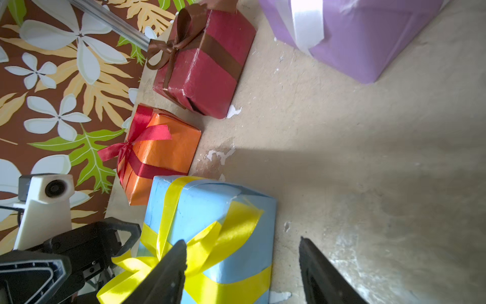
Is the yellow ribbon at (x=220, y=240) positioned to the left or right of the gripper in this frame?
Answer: Left
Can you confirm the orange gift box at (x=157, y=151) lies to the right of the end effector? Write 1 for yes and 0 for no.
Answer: 0
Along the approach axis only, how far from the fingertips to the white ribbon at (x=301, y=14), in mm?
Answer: 82 mm
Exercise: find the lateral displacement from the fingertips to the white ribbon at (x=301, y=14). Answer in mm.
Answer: 40 mm right
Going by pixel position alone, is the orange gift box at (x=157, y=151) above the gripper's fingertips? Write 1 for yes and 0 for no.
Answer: 1
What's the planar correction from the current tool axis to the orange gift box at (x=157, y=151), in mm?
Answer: 128 mm left; 26 mm down
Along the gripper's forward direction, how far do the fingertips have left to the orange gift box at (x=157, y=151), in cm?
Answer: 16.6 cm
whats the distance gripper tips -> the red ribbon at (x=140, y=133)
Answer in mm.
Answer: 245 mm
